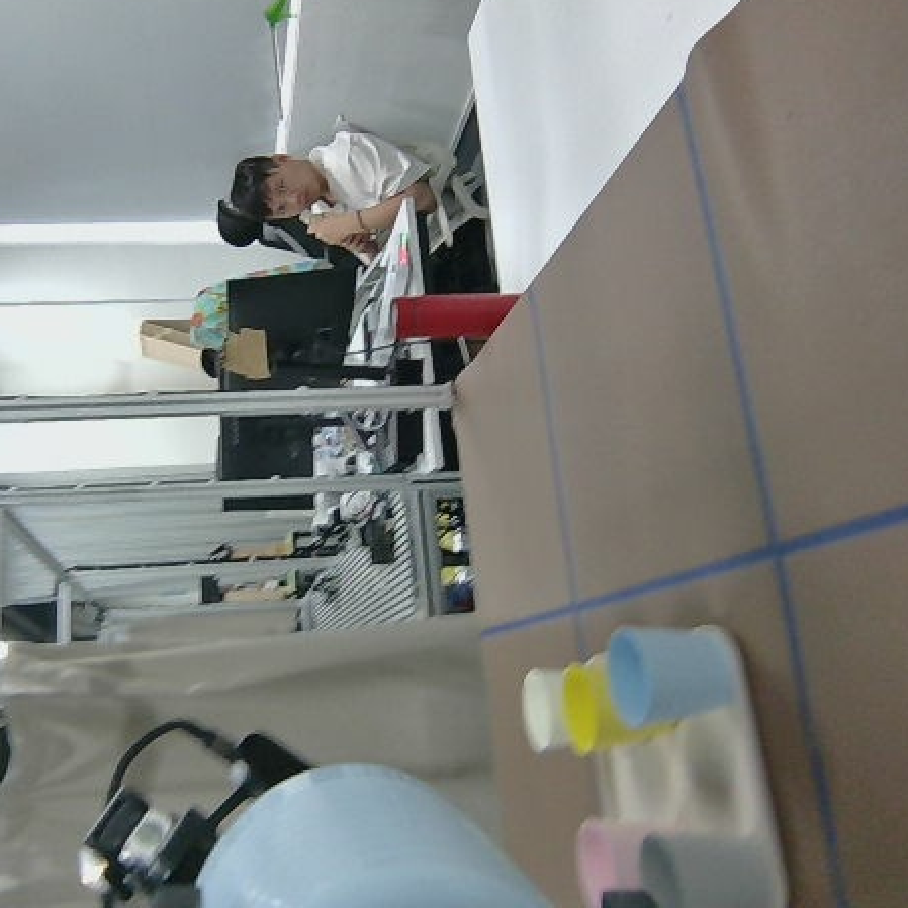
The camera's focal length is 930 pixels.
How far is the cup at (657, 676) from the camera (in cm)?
73.8
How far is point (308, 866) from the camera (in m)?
0.140
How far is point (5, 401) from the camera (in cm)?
147.2
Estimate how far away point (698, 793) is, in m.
0.807
